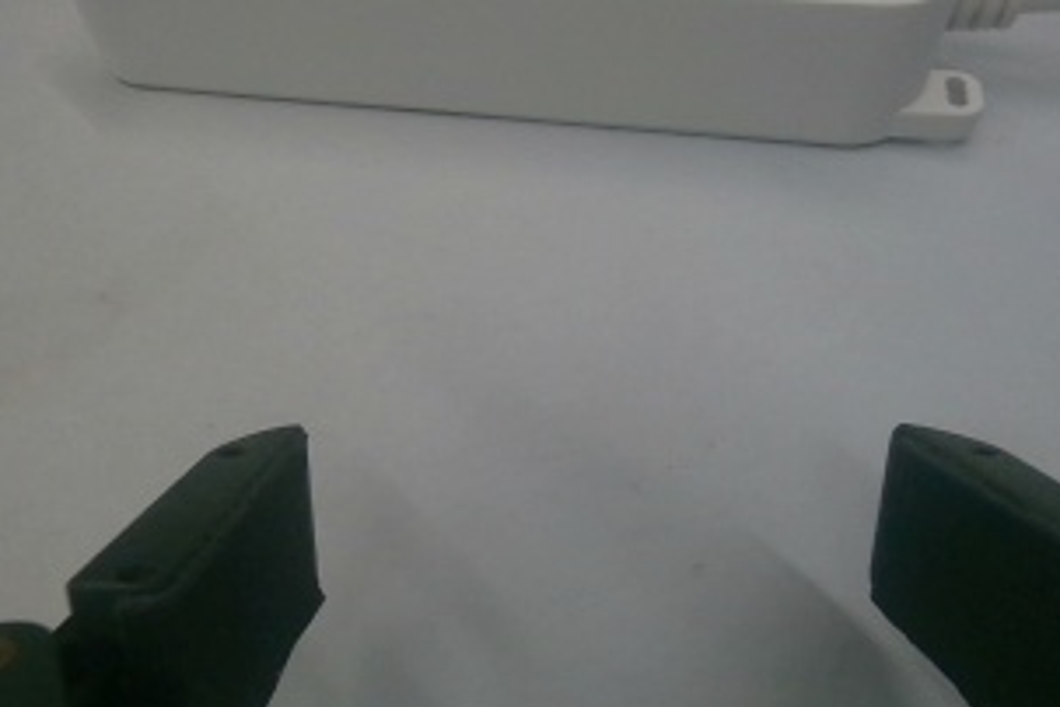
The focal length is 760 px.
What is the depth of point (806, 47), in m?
0.15
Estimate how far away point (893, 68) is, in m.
0.15
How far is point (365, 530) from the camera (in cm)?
12.0
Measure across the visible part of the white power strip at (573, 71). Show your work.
Physical size ≈ 19.9 cm
Edge pixels: (113, 71), (953, 71)
Size in the image = 953 - 113 = 840 px
